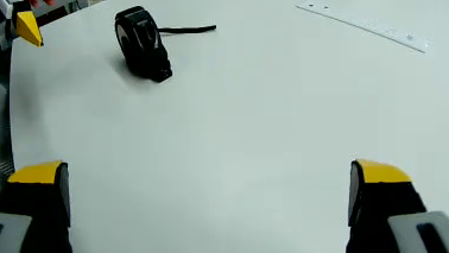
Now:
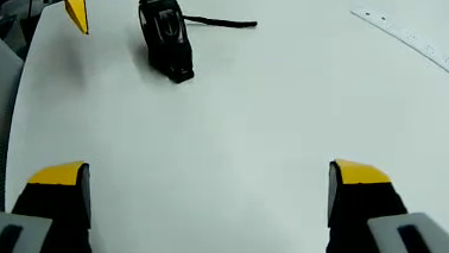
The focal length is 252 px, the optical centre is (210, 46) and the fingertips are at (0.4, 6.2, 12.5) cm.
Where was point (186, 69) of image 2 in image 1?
[165, 68]
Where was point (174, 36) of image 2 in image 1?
[151, 41]
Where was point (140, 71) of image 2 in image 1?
[122, 78]
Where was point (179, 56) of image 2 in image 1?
[157, 59]
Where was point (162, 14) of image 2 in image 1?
[140, 24]
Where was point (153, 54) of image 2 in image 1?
[132, 62]
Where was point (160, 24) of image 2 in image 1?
[139, 33]
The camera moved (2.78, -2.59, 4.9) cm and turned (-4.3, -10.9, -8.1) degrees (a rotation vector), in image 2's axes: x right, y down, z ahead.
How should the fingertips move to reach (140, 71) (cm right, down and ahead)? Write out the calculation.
In image 1: (122, 78)
Lens distortion: too large to triangulate
Depth by eye ≈ 31.0 cm
Right of the camera ≈ -8.9 cm
Down from the camera ≈ 3.3 cm
Offset = (right, down, depth) − fingertips = (-8.9, 3.3, 31.0) − (0.4, 6.2, 12.5) = (-9.3, -2.9, 18.5) cm
Between the fingers? no
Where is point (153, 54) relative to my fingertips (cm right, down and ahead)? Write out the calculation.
In image 1: (132, 62)
Lens distortion: too large to triangulate
Depth by eye ≈ 30.5 cm
Right of the camera ≈ -7.1 cm
Down from the camera ≈ 1.0 cm
Offset = (right, down, depth) − fingertips = (-7.1, 1.0, 30.5) − (0.4, 6.2, 12.5) = (-7.5, -5.2, 18.0) cm
Between the fingers? no
